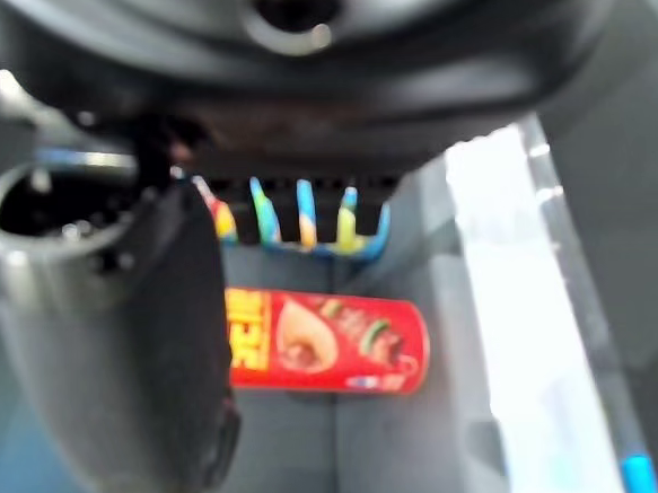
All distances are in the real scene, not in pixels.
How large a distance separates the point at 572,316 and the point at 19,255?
0.170 meters

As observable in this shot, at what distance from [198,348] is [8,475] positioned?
0.352 metres

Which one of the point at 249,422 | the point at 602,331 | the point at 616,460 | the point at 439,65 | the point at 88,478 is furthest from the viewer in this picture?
the point at 249,422

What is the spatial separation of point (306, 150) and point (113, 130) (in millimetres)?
31

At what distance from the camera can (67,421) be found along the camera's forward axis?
61 mm

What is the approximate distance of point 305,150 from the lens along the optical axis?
2.41 inches

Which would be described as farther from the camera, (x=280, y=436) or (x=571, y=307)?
(x=280, y=436)

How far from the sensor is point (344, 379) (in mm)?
206

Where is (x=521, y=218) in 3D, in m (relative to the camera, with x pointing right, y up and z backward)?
(0.089, 0.013, -0.161)

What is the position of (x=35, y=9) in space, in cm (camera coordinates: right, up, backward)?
(-3.4, 2.8, -3.9)

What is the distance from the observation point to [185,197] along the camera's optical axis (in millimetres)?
68

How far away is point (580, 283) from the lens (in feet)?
0.499

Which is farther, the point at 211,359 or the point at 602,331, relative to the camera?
the point at 602,331

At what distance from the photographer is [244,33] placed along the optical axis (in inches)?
1.67

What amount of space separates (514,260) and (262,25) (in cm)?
15.3

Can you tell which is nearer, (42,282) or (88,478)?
(42,282)

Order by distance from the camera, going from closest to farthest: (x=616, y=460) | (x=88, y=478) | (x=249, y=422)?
(x=88, y=478) < (x=616, y=460) < (x=249, y=422)

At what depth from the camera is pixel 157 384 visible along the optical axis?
0.211ft

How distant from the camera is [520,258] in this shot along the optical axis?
0.157 meters

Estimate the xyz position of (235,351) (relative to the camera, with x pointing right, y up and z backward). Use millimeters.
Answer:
(-53, -60, -191)

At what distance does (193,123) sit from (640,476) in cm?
17.4

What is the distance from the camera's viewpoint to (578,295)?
14.7cm

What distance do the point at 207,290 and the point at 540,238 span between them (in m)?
0.142
